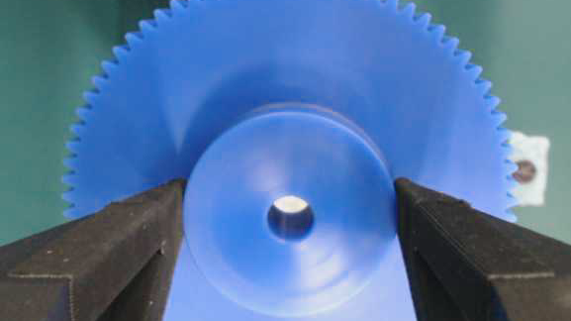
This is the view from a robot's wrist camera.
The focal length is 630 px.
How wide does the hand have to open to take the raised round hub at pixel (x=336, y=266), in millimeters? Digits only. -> 53
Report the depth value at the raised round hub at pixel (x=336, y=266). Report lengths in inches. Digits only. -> 6.5
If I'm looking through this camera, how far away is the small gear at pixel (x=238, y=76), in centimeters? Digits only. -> 16.7
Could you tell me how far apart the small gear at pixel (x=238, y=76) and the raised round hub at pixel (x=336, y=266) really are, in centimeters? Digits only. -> 5.6
